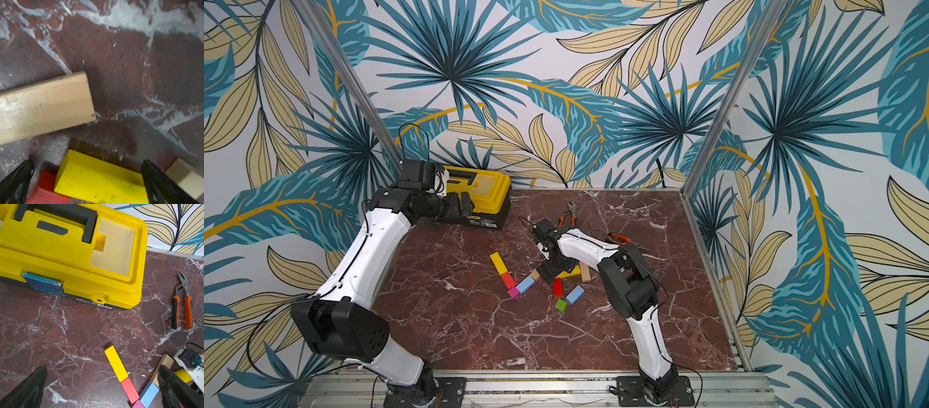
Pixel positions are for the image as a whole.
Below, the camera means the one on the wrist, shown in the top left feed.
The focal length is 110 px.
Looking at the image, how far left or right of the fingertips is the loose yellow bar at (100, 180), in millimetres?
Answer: 11 mm right
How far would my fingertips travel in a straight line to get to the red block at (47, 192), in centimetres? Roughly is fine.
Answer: About 4 cm
